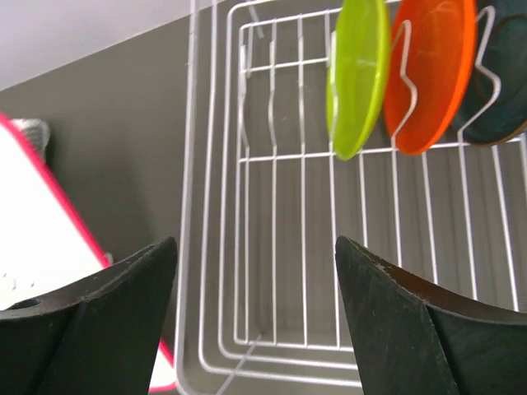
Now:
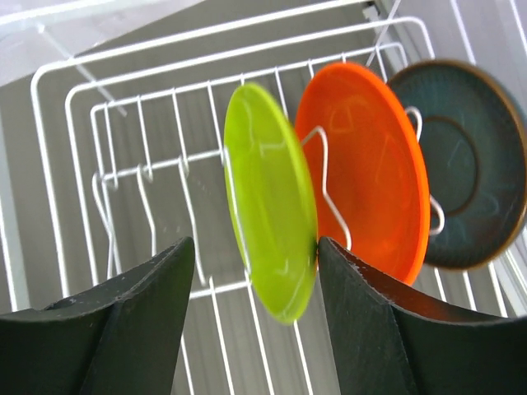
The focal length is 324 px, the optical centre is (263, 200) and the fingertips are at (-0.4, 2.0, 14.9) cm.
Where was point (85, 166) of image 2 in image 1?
[231, 64]
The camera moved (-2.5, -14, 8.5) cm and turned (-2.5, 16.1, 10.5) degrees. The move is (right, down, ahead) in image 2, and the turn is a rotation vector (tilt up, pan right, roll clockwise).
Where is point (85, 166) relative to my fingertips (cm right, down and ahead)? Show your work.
In image 1: (231, 64)
Lens distortion: small
Without the rotation = (231, 64) rotated by (2.5, -16.1, -10.5) degrees = (103, 53)
Parallax in y = 53 - 166 = -113 px
Pixels from centre = 53 - 200 = -147 px
Depth = (focal length * move down - pixels from centre * move ahead) / parallax = (324 * (-14) - (-147) * 8.5) / (-113) = (-4536 - (-1249.5)) / (-113) = -3286.5 / (-113) = 29.1 cm
Right of the camera ≈ -16.2 cm
Down from the camera ≈ -3.1 cm
Offset = (right, down, depth) - fingertips = (-16.2, -3.1, 29.1) - (-0.4, 2.0, 14.9) = (-15.8, -5.1, 14.2) cm
If I closed now, would that point be between the fingertips? no
